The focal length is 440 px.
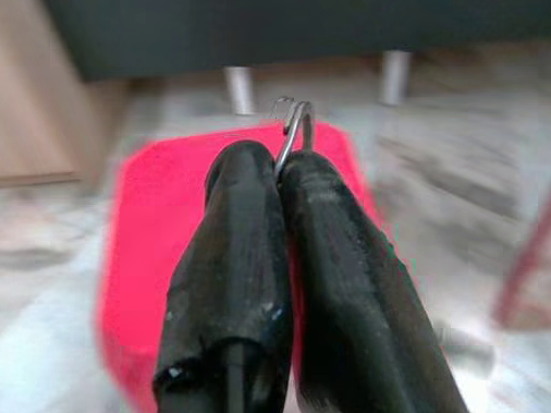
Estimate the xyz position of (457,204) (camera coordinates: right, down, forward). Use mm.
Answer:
(392, -6, 960)

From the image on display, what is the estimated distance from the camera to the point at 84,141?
3.317 feet

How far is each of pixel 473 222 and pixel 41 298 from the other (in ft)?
2.986

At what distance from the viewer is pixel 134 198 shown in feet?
1.497

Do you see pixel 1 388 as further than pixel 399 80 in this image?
No

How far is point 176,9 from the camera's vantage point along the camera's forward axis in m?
0.880

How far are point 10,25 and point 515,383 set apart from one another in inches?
42.67

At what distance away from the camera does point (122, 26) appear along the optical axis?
903mm

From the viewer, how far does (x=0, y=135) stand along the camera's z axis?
2.989ft

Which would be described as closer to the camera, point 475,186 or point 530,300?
point 530,300

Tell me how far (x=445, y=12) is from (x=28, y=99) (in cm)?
87.5

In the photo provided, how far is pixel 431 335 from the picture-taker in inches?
2.57

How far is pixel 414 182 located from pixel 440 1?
386mm

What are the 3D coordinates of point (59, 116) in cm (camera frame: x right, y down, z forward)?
(-46.6, -19.5, 91.5)

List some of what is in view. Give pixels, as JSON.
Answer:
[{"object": "keys", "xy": [293, 124]}]

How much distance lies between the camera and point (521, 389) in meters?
0.723

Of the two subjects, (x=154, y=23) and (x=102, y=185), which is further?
(x=102, y=185)

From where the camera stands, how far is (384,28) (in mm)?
931
